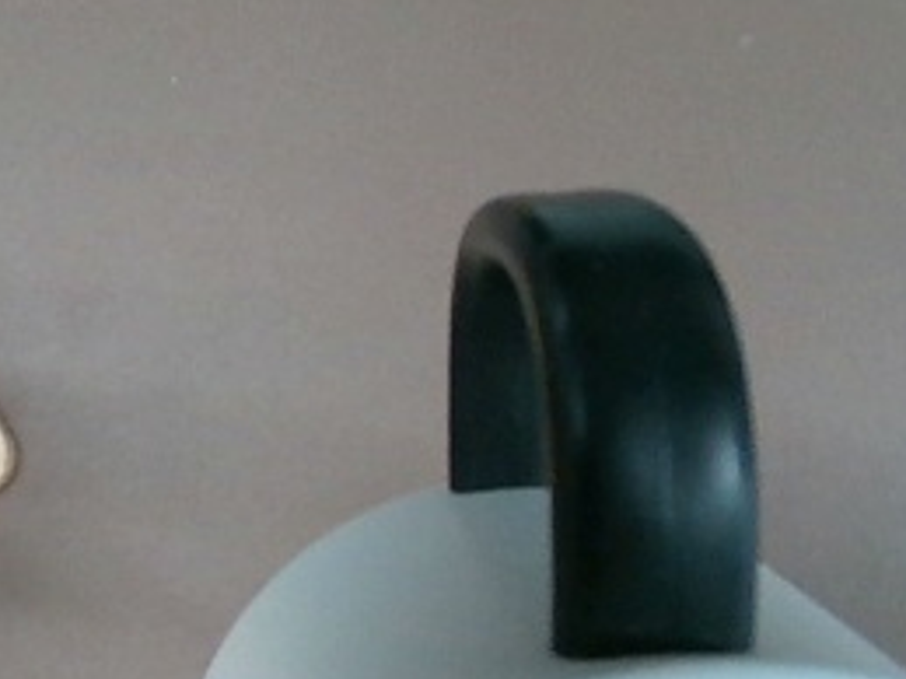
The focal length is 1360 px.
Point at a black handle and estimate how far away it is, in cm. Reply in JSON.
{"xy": [596, 386], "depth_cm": 10.6}
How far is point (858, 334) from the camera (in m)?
0.41
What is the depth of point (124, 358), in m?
0.42
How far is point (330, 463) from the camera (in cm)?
42.1
